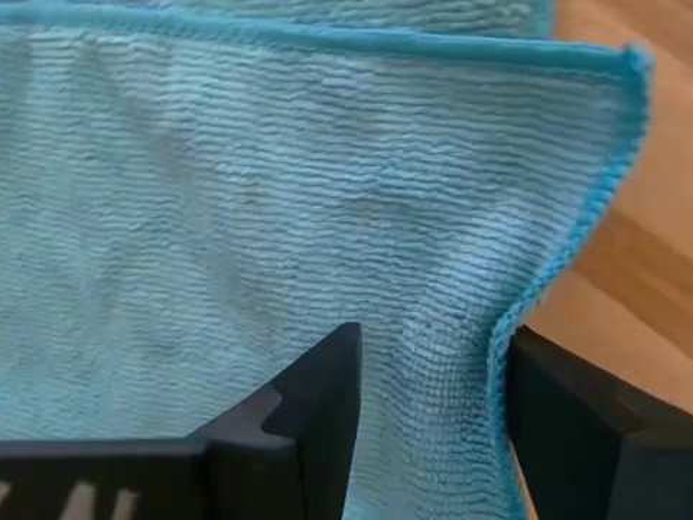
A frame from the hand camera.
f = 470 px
Input: Do we move right or left to line up with the blue cloth at (214,185)? Tell me briefly.
Output: Left, judging by the image.
Input: In this wrist-cam shot, should you move up or down to point straight at the blue cloth at (214,185)? Tell me briefly.
Output: Move the hand up.
